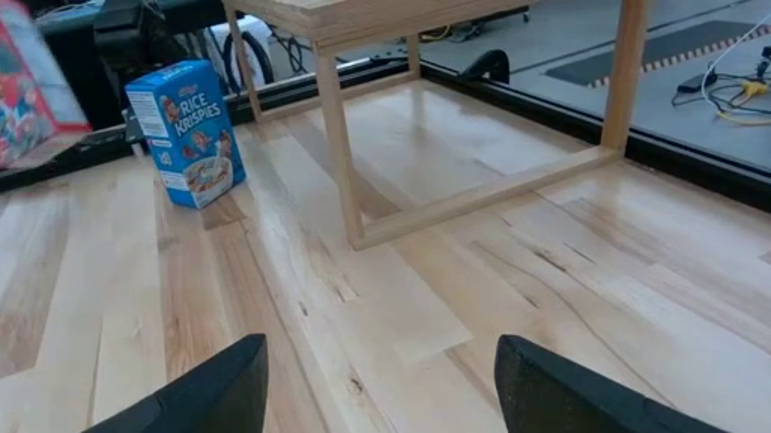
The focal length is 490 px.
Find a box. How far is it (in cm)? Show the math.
Position in the image: (175, 96)
Endpoints: (164, 69), (217, 195)
Size in pixels = √((217 - 164)² + (195 - 69)²) = 137 px
True size ≈ 12.6 cm
Depth = focal length × true size / size in pixels = 490 × 12.6 / 137 = 45.1 cm
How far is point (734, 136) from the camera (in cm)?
236.6
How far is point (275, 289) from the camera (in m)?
0.356
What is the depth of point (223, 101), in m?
0.481
